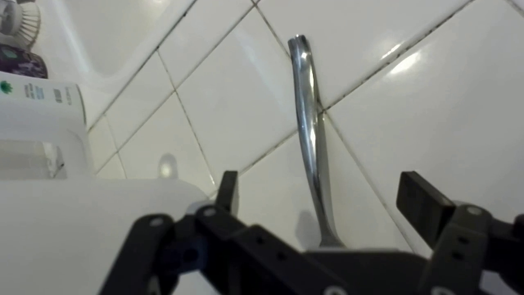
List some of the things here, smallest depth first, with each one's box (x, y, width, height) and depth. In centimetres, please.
- silver metal utensil: [288, 35, 56, 212], 20.4 cm
- dark purple bottle: [0, 44, 48, 35], 42.0 cm
- white scrub brush: [0, 0, 41, 49], 46.9 cm

